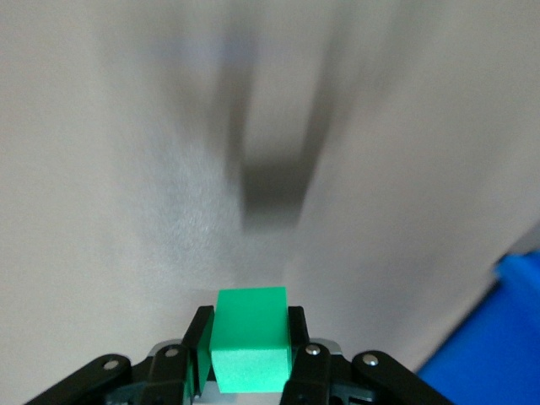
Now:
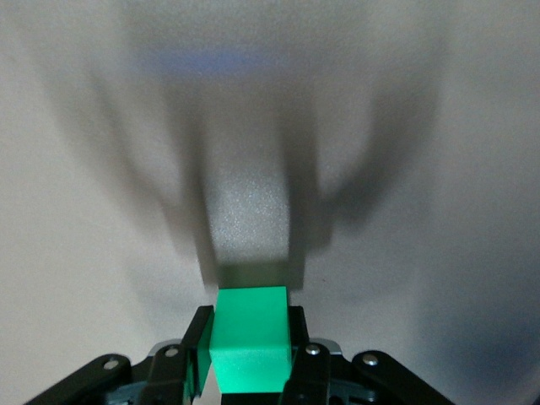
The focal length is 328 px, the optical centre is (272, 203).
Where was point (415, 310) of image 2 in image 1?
[328, 329]
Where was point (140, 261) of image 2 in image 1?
[155, 273]
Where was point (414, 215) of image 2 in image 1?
[340, 274]
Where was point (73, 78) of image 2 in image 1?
[158, 163]
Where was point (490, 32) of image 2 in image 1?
[398, 193]
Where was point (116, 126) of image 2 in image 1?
[174, 193]
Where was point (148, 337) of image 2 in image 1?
[138, 323]
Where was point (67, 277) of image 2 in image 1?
[94, 274]
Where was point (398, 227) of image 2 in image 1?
[329, 279]
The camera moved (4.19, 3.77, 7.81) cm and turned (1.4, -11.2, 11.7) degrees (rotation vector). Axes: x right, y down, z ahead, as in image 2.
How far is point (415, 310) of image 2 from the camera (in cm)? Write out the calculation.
Same point in image 1: (328, 329)
Lens distortion: small
With the camera's turn undone = (328, 329) rotated by (-1.4, 11.2, -11.7) degrees = (425, 325)
Shift in y = 325 - 310 = 15 px
Pixels from centre = 325 - 203 = 122 px
Depth = (focal length * move down - pixels from centre * move ahead) / shift = (328 * 3.77 - 122 * 7.81) / 15 = (1236.56 - 952.82) / 15 = 283.74 / 15 = 18.9 cm
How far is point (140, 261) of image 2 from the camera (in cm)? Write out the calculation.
Same point in image 1: (155, 273)
Lens distortion: small
With the camera's turn undone = (155, 273) rotated by (-1.4, 11.2, -11.7) degrees = (239, 293)
Shift in x = 239 - 140 = 99 px
Pixels from centre = 239 - 272 = -33 px
Depth = (focal length * move right - pixels from centre * move ahead) / shift = (328 * 4.19 - (-33) * 7.81) / 99 = (1374.32 - (-257.73)) / 99 = 1632.05 / 99 = 16.5 cm
